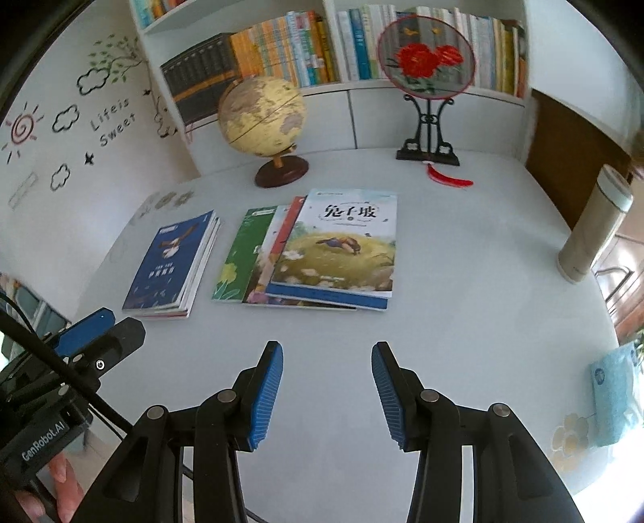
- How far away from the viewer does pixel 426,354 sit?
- approx. 264 mm
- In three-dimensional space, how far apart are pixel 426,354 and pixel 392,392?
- approx. 210 mm
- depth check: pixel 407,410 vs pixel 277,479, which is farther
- pixel 277,479
